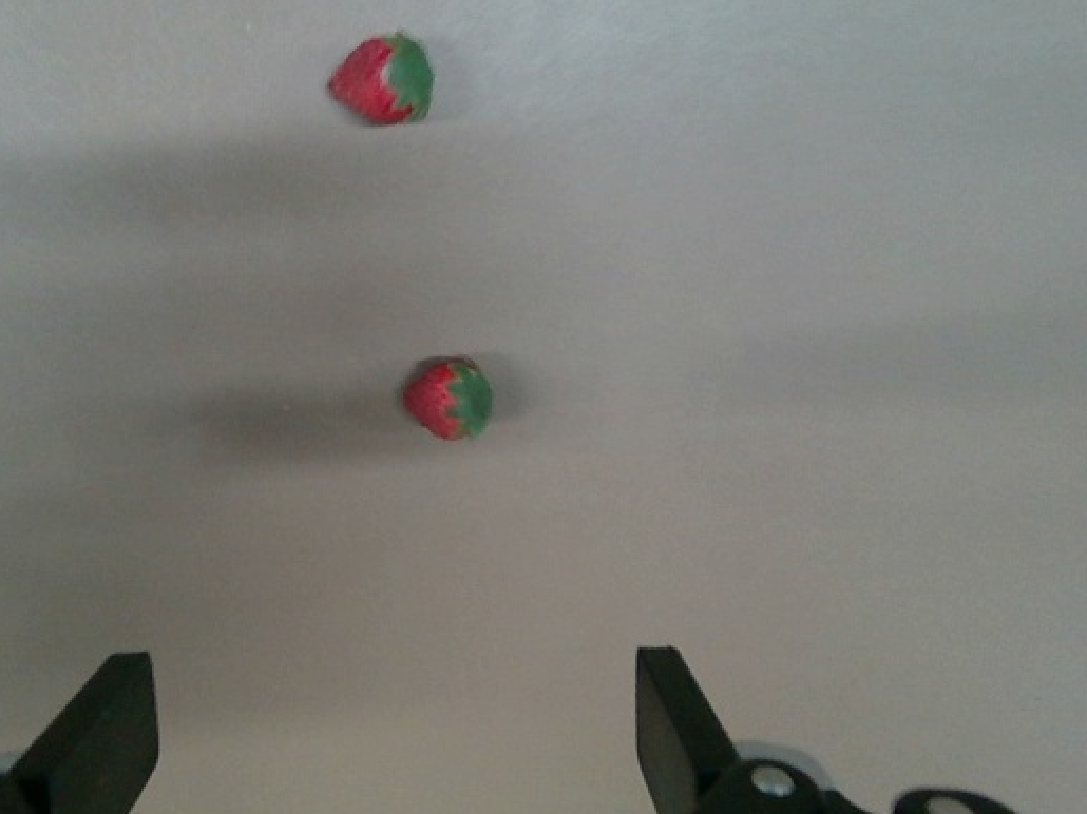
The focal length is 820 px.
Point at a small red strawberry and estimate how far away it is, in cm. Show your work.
Location: (383, 83)
Endpoints: (355, 49), (422, 116)
Apparent size = sqrt((422 - 355)^2 + (116 - 49)^2) = 95 px
Physical size ≈ 3.2 cm
Distance from the camera = focal length * physical size / apparent size = 820 * 3.2 / 95 = 27.6 cm
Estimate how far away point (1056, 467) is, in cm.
34.5
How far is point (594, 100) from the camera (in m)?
0.30
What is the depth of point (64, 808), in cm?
11.5
